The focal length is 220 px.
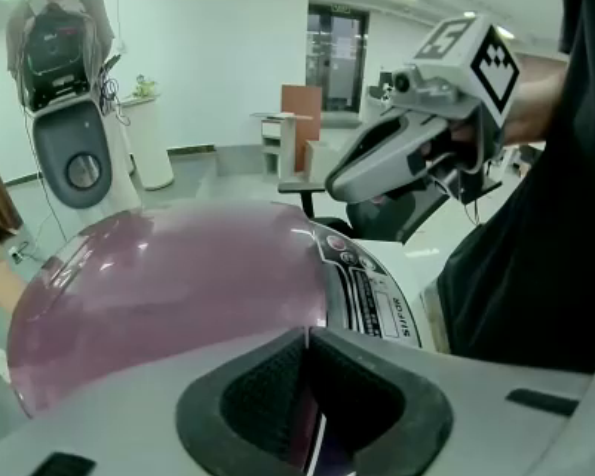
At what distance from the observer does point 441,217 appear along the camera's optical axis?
2.06 m

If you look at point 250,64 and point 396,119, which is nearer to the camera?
point 396,119

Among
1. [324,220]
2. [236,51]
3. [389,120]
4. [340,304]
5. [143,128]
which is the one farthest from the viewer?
[236,51]

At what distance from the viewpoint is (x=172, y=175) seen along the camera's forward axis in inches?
71.47

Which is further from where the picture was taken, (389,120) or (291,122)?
(291,122)

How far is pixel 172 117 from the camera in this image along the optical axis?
82.31 inches

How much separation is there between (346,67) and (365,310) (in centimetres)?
556.8

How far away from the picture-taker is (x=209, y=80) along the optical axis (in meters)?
1.93

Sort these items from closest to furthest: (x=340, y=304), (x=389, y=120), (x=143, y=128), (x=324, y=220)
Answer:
(x=340, y=304) → (x=389, y=120) → (x=324, y=220) → (x=143, y=128)

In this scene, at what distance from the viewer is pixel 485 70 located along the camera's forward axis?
10.7 cm

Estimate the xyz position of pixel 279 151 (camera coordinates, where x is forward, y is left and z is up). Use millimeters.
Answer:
(2152, 182, 870)

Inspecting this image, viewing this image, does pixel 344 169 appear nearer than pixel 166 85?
Yes

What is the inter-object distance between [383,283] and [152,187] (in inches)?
81.59

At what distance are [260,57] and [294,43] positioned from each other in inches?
15.17

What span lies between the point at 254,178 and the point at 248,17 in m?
1.72

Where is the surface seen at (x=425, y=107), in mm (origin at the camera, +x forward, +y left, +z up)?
(150, -105, 106)

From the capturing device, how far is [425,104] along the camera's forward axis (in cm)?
15.2

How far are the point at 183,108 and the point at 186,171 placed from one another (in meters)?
0.75

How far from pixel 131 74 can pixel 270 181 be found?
6.378ft

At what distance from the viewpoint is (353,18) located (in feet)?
10.80

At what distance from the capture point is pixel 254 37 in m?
1.73

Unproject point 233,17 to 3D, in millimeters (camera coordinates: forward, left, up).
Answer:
(1549, 639, 2139)

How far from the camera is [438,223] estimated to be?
1979mm
